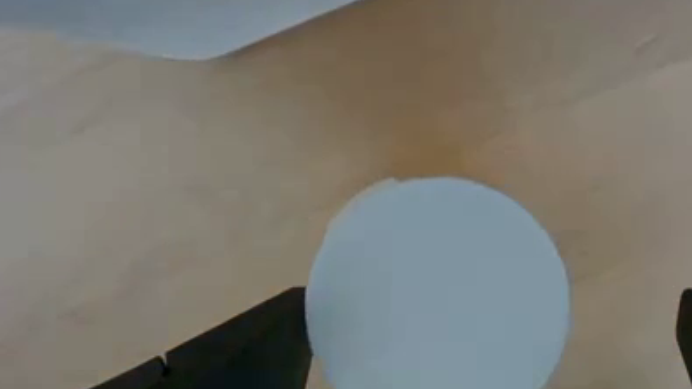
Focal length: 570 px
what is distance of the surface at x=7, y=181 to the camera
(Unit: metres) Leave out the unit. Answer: 0.179
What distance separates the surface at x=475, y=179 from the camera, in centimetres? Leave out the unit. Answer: 16.2
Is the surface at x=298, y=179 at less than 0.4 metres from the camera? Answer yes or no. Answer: yes
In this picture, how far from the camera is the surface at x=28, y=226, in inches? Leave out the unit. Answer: 7.0
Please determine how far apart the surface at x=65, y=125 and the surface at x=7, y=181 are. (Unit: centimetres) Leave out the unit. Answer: 2.4
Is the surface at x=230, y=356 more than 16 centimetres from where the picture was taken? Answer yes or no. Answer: no
